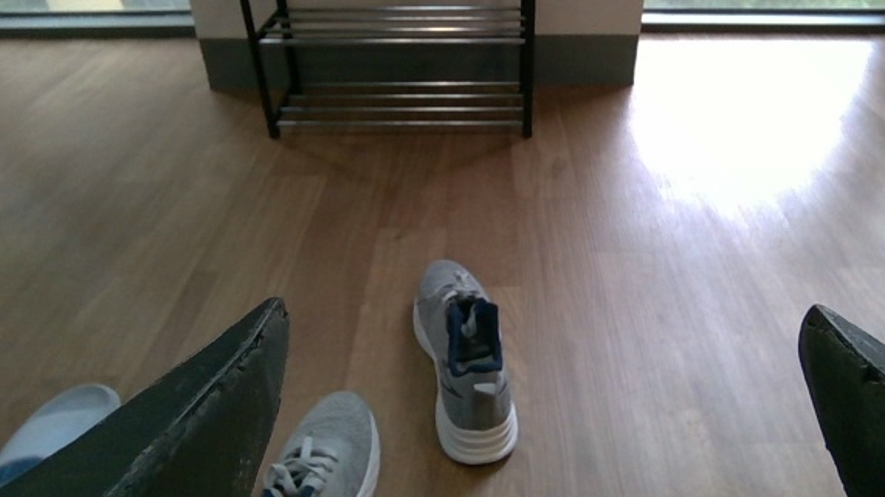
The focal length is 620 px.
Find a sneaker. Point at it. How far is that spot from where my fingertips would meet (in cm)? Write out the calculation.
Where the fingertips would meet: at (543, 320), depth ≈ 10.0 cm
Sneaker: at (454, 318), depth ≈ 59.3 cm
Forward = object depth - fingertip depth = 59.3 - 10.0 = 49.3 cm
Right of the fingertips ≈ -4.6 cm
Down from the fingertips ≈ 10.8 cm
Distance = √(forward² + right² + down²) = √(49.3² + (-4.6)² + 10.8²) = 50.7 cm
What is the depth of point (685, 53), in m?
1.450
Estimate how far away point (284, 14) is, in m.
1.202
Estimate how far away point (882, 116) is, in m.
1.187
